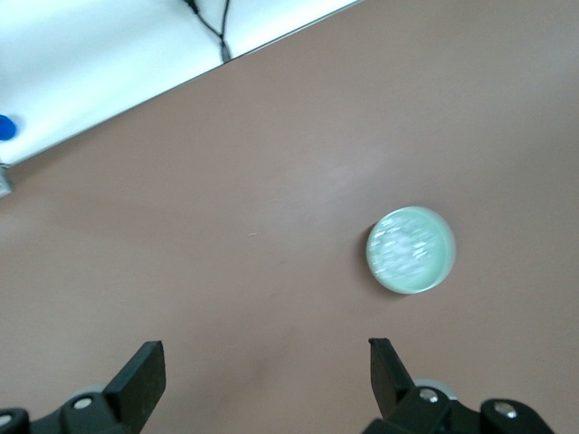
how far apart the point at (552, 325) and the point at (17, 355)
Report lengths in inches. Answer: 35.1 in
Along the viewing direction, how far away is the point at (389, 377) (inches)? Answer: 4.7 in
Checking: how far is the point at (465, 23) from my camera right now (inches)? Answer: 25.7 in
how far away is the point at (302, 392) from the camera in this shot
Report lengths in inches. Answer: 22.4 in
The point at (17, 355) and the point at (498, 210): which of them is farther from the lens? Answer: the point at (498, 210)
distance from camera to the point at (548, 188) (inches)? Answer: 25.0 in
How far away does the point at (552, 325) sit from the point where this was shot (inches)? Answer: 24.1 in
